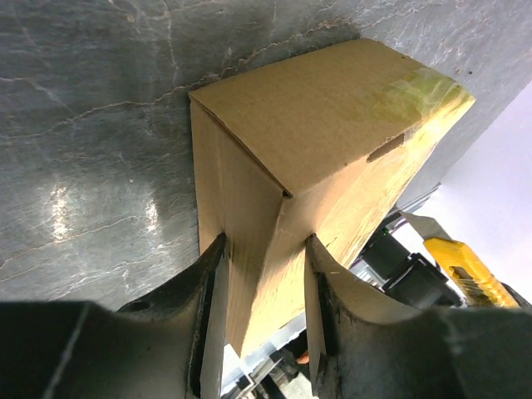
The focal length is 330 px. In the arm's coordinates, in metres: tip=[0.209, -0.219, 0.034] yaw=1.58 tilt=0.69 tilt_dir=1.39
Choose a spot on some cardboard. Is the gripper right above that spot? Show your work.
Cardboard: at (311, 141)
Where the gripper would land: (265, 242)
Gap right in the image ≈ 0.010 m
Gap up in the image ≈ 0.067 m
Image right, in the arm's axes = (cos(yaw), sin(yaw)) = (cos(1.58), sin(1.58)) = (-0.009, 1.000)
Image up, in the arm's axes = (-sin(yaw), cos(yaw)) = (-1.000, -0.009)
Move = gap right × image right + gap up × image up = 0.010 × (-0.009, 1.000) + 0.067 × (-1.000, -0.009) = (-0.067, 0.009) m
Goal = tip + move = (0.209, -0.219) + (-0.067, 0.009) = (0.142, -0.210) m
Distance to move = √((-0.067)² + 0.009²) = 0.068 m
Lined up (within 0.02 m)? 0.068 ≥ 0.02, so no
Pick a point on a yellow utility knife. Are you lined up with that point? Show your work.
Yellow utility knife: at (483, 290)
Where the gripper would land: (265, 242)
Gap right in the image ≈ 0.077 m
Gap up in the image ≈ -0.028 m
Image right, in the arm's axes = (cos(yaw), sin(yaw)) = (cos(1.58), sin(1.58)) = (-0.009, 1.000)
Image up, in the arm's axes = (-sin(yaw), cos(yaw)) = (-1.000, -0.009)
Move = gap right × image right + gap up × image up = 0.077 × (-0.009, 1.000) + (-0.028) × (-1.000, -0.009) = (0.027, 0.077) m
Goal = tip + move = (0.209, -0.219) + (0.027, 0.077) = (0.236, -0.142) m
Distance to move = √(0.027² + 0.077²) = 0.082 m
Lined up (within 0.02 m)? 0.082 ≥ 0.02, so no
